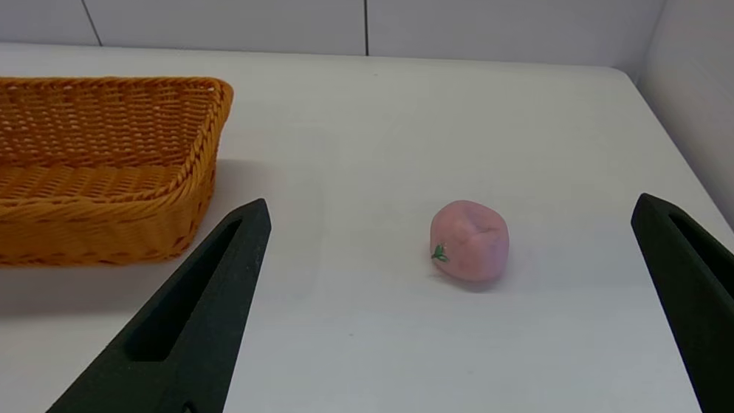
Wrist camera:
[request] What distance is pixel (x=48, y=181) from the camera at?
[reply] I'd estimate 46.5 cm.
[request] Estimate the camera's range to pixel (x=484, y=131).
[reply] That's 55.3 cm.
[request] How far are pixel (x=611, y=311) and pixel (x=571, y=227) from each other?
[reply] Somewhere around 9.6 cm.
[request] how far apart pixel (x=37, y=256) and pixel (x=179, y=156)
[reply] Roughly 16.6 cm in a straight line.
